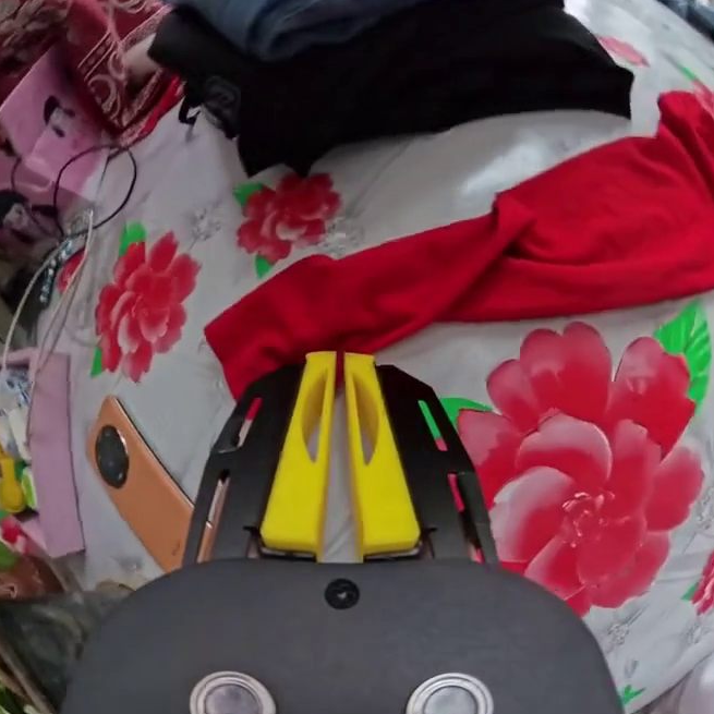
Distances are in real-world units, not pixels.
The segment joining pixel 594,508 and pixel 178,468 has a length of 285 mm.
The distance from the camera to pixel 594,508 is 137 mm.
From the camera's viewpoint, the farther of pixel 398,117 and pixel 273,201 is pixel 273,201.
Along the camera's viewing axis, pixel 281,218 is 207 mm out.
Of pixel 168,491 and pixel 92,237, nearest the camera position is pixel 168,491.
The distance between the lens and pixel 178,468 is 200 mm.
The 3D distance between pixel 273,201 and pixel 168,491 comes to 234 mm.
